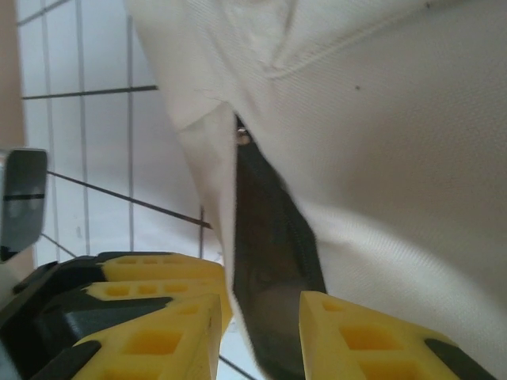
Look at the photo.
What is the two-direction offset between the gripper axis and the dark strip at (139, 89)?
3.9 in to the left and 1.3 in up

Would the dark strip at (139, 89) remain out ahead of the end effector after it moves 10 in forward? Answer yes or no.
no

